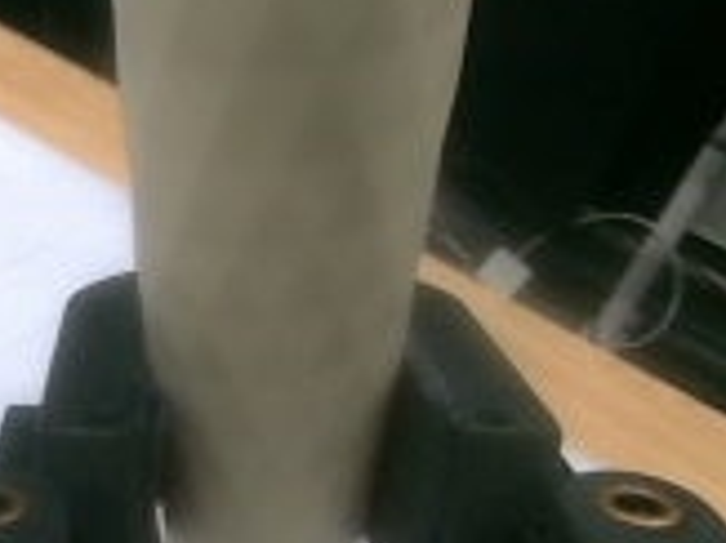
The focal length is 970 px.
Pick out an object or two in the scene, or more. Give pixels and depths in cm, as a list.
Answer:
- brush (296,131): 6.7 cm

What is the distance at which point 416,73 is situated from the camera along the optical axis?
2.67 inches

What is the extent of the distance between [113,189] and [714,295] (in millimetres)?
1521

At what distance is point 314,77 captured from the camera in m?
0.064

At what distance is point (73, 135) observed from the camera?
0.405 metres

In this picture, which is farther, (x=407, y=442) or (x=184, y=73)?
(x=407, y=442)

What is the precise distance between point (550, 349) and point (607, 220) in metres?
1.268

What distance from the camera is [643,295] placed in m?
1.566

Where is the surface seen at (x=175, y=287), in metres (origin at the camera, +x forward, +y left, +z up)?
(0.077, 0.015, -0.001)

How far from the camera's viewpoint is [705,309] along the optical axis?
5.741ft

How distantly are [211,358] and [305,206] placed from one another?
0.66 inches

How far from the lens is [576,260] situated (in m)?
1.662

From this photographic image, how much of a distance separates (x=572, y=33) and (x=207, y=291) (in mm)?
1576

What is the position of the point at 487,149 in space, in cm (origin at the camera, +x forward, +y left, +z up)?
(174.9, -20.2, 20.8)

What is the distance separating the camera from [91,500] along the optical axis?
0.241 feet

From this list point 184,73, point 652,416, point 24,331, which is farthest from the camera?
point 652,416

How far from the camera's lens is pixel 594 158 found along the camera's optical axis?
160.9 centimetres

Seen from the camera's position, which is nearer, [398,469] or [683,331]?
[398,469]
